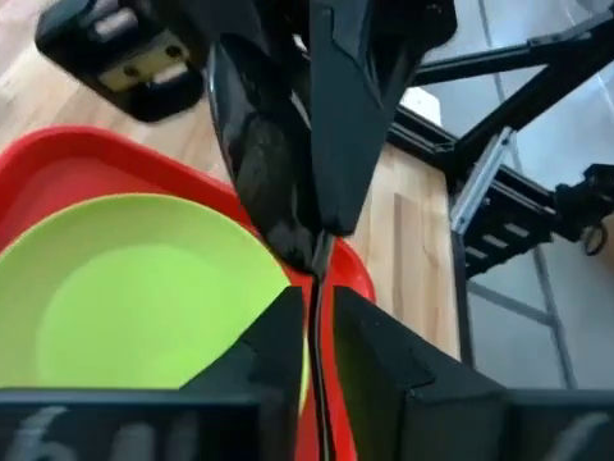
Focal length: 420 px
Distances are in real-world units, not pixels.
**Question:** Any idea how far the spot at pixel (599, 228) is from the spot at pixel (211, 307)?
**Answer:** Around 67 centimetres, point to point.

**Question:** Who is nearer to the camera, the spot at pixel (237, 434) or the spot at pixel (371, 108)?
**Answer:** That would be the spot at pixel (237, 434).

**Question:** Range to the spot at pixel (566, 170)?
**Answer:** The camera is 303 centimetres from the spot at pixel (566, 170).

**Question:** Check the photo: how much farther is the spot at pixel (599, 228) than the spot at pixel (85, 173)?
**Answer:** Approximately 35 centimetres.

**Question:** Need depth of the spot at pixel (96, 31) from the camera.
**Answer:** Around 15 centimetres.

